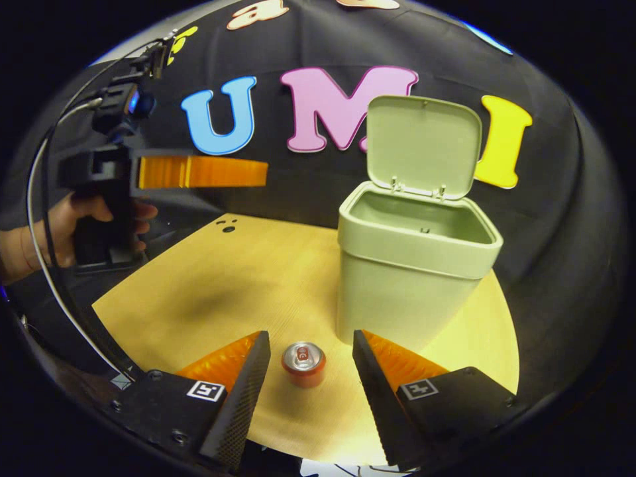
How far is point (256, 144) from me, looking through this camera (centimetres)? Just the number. 58.7
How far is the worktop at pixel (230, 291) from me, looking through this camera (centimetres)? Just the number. 49.6
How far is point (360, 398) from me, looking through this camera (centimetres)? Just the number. 25.0
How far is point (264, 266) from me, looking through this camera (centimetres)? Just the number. 59.2
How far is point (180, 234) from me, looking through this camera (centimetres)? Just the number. 89.1
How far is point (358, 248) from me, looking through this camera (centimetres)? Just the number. 25.6
